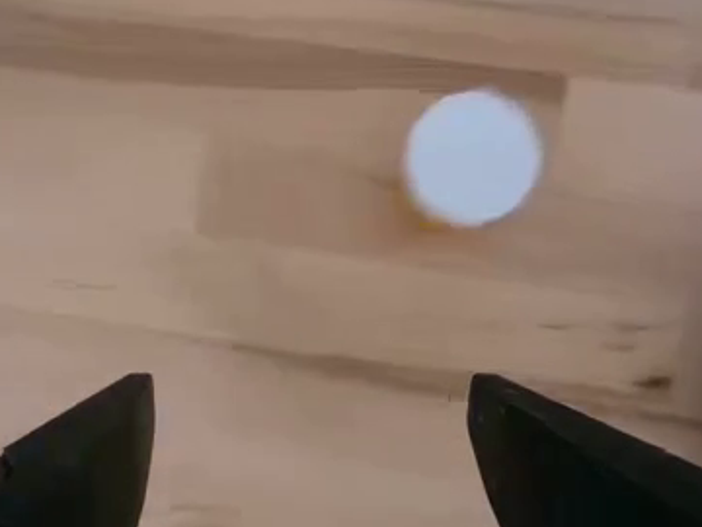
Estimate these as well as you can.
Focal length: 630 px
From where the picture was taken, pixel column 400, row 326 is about 288 millimetres away.
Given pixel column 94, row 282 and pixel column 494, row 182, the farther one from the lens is pixel column 94, row 282.
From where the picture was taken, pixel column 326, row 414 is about 285 millimetres away.
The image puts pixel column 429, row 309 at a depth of 288 millimetres.
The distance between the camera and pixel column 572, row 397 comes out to 289 millimetres.
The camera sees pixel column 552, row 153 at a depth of 293 millimetres.
